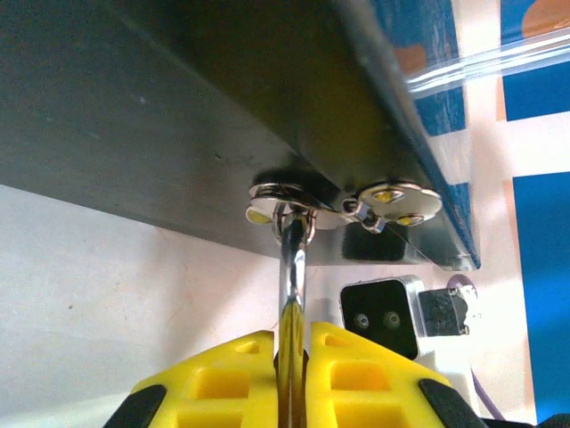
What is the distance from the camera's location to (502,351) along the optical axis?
55.1 centimetres

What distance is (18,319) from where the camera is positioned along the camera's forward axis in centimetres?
7.7

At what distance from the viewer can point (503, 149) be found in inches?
25.01

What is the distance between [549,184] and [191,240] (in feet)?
2.193

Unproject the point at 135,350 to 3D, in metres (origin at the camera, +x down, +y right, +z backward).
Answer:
(0.040, -0.043, -0.101)

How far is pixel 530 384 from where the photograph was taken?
0.524 metres

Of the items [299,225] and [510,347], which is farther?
[510,347]

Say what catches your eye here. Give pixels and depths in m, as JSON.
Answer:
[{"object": "metal hasp", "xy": [343, 203], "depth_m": 0.084}]

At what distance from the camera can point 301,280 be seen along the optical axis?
7.6cm

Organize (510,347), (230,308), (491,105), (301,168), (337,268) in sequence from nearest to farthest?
(301,168) < (230,308) < (337,268) < (510,347) < (491,105)

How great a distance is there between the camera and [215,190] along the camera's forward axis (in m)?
0.082

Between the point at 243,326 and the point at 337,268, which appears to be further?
the point at 337,268

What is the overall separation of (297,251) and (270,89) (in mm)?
37

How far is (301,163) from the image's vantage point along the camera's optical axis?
6.7 centimetres

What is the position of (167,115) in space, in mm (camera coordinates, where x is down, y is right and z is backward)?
(-15, -18, -53)

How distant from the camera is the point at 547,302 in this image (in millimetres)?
541

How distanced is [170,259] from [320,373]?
0.216 ft
